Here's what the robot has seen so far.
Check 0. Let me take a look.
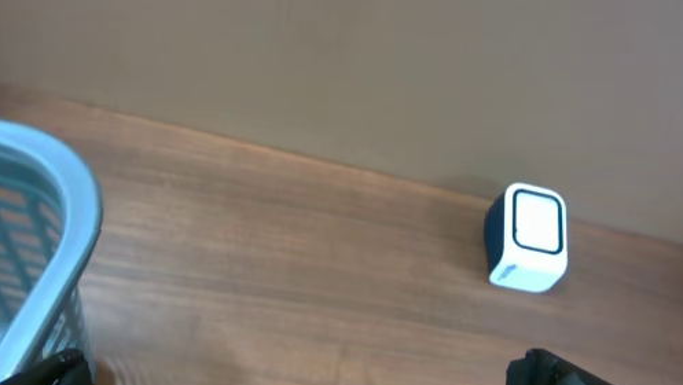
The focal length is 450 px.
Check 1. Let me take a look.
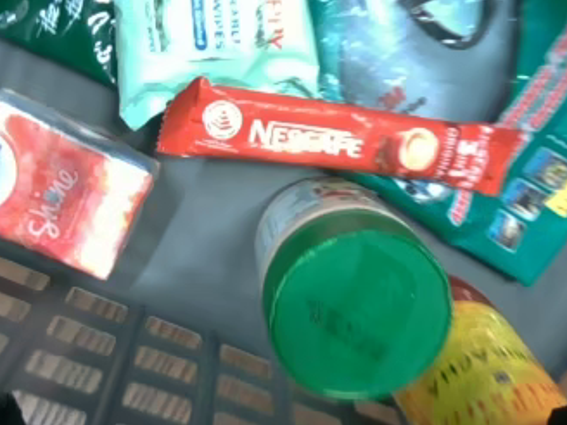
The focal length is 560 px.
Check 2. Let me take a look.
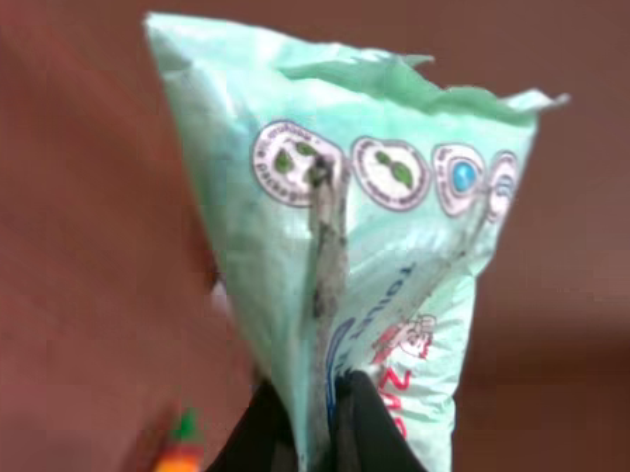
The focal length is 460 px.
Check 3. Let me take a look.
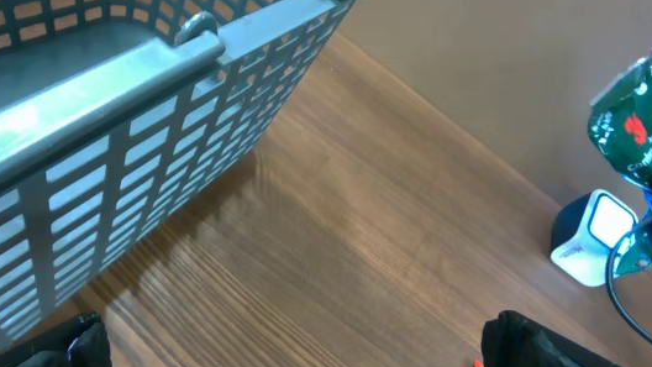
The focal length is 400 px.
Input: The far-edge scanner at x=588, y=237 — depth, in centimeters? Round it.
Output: 60 centimetres
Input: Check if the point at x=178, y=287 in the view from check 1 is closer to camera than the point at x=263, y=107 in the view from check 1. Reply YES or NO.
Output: NO
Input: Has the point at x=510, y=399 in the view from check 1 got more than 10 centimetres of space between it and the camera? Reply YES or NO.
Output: YES
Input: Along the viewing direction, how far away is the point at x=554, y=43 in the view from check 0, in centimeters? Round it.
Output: 52 centimetres
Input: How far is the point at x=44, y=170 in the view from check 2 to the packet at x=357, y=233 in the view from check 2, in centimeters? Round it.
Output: 52 centimetres
